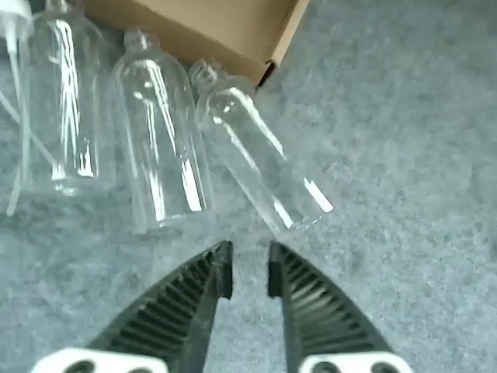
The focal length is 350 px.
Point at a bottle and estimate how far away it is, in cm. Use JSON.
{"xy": [287, 198], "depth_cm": 21.8}
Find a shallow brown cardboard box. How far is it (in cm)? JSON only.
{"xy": [245, 35], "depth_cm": 23.4}
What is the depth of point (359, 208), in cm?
23.0
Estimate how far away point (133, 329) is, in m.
0.085
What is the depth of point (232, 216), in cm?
20.9
